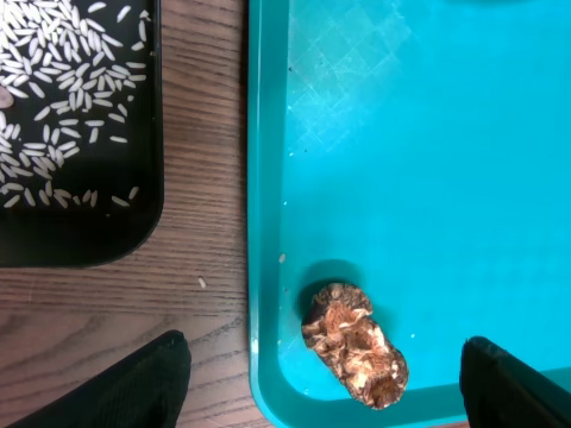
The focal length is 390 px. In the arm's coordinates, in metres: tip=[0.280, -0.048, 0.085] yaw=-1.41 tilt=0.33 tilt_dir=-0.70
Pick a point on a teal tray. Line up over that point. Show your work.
Teal tray: pixel (477, 130)
Where the gripper would land: (276, 243)
Offset right in the picture ~ 0.103 m
Offset up in the picture ~ 0.052 m
Picture right, in the arm's axes = (cos(yaw), sin(yaw)) = (cos(-1.41), sin(-1.41)) = (0.160, -0.987)
Picture up, in the arm's axes = (-sin(yaw), cos(yaw)) = (0.987, 0.160)
Move = offset right * picture right + offset up * picture up = 0.103 * (0.160, -0.987) + 0.052 * (0.987, 0.160) = (0.068, -0.093) m
Target = tip + move = (0.280, -0.048) + (0.068, -0.093) = (0.348, -0.141) m
Length of the move = sqrt(0.068**2 + (-0.093)**2) = 0.115 m
Lined up before the move (within 0.02 m)? 0.115 >= 0.02, so no
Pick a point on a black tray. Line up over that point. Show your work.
Black tray: pixel (38, 237)
Where the gripper would land: (276, 243)
Offset right in the picture ~ -0.091 m
Offset up in the picture ~ 0.013 m
Picture right, in the arm's axes = (cos(yaw), sin(yaw)) = (cos(-1.41), sin(-1.41)) = (0.160, -0.987)
Picture up, in the arm's axes = (-sin(yaw), cos(yaw)) = (0.987, 0.160)
Move = offset right * picture right + offset up * picture up = -0.091 * (0.160, -0.987) + 0.013 * (0.987, 0.160) = (-0.002, 0.092) m
Target = tip + move = (0.280, -0.048) + (-0.002, 0.092) = (0.278, 0.044) m
Length of the move = sqrt((-0.002)**2 + 0.092**2) = 0.092 m
Lined up before the move (within 0.02 m)? 0.092 >= 0.02, so no
